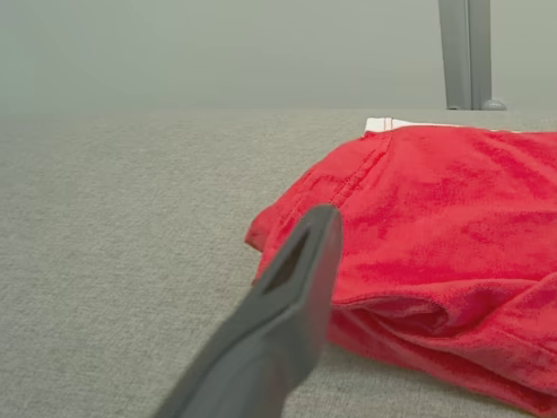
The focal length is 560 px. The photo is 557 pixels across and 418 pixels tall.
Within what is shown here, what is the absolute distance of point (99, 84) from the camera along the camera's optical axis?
1066 millimetres

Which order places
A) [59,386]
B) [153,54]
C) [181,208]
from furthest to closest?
1. [153,54]
2. [181,208]
3. [59,386]

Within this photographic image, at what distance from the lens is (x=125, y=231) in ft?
1.320

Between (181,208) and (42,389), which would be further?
(181,208)

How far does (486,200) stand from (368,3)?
1.935 ft

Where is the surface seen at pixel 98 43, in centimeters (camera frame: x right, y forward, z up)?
(-29.2, 102.0, 27.9)

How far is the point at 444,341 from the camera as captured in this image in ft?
0.705

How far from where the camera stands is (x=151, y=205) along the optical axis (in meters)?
0.424

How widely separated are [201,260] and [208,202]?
0.065 meters

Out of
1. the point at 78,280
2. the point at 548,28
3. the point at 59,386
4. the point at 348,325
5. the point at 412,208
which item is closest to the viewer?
the point at 348,325

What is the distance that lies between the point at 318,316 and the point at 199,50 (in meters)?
0.902

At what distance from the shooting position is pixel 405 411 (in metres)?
0.233

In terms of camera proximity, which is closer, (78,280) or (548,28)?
(78,280)

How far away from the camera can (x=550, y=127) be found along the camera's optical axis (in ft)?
1.339

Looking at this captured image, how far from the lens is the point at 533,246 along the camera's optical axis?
0.232 metres

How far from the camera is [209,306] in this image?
318 millimetres

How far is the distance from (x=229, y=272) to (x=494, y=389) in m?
0.169

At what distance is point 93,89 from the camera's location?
1.079m

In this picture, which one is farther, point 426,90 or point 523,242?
point 426,90

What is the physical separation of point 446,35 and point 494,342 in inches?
25.45

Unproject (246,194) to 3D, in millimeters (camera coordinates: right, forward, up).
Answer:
(-20, 408, 10)

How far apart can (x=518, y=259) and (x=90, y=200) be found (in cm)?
32.5

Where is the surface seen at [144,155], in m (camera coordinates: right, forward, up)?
(-0.109, 0.510, 0.046)
